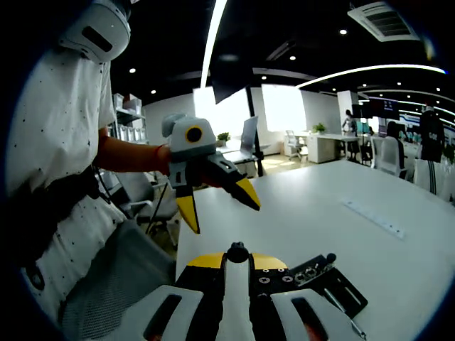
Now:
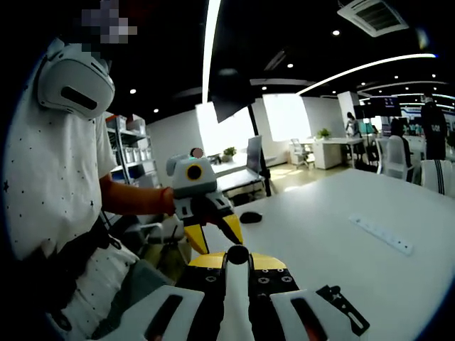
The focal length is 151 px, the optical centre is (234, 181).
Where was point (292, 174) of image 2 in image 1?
[284, 165]
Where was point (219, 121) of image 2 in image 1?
[217, 102]
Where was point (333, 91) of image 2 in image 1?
[333, 89]
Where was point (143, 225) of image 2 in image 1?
[133, 203]
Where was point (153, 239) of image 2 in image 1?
[142, 218]
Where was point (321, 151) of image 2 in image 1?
[315, 145]
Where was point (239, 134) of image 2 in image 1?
[235, 121]
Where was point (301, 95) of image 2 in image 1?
[300, 89]
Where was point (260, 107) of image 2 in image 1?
[258, 96]
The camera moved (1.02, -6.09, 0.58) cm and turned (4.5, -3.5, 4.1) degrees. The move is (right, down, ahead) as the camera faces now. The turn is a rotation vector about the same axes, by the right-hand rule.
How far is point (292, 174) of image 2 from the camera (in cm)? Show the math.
Match in image 1: (284, 165)
Lens distortion: small
With the camera's turn undone = (284, 165) rotated by (-4.5, 3.5, -4.1) degrees = (293, 173)
Shift in x = 293 − 292 = 1 px, too small to triangulate
Depth by eye ≈ 383.7 cm
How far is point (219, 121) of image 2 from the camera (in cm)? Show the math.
Match in image 1: (217, 102)
Lens distortion: too large to triangulate
Depth by eye ≈ 114.9 cm
